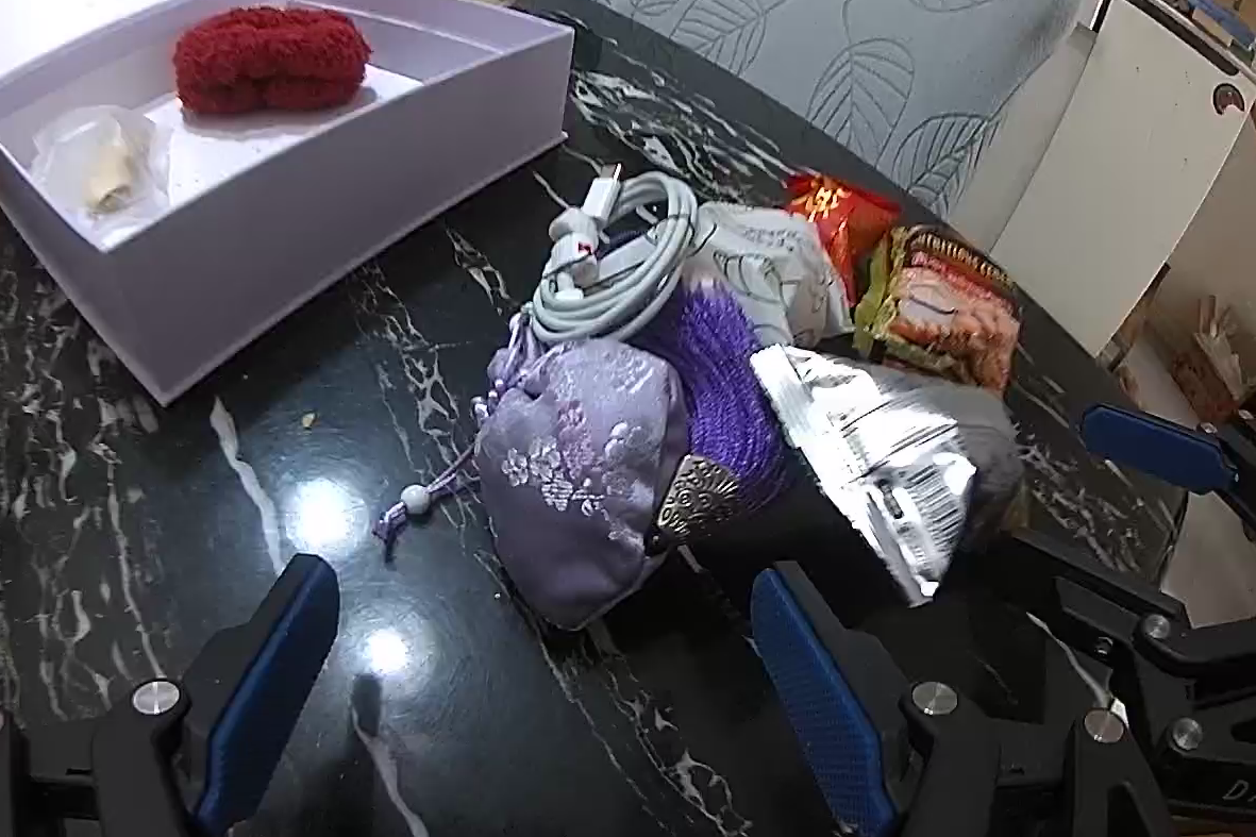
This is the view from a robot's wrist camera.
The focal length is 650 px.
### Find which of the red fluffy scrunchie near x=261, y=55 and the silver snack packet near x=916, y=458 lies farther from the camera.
The red fluffy scrunchie

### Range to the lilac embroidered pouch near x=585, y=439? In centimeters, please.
12.4 cm

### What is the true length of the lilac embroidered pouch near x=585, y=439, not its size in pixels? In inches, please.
2.4 in

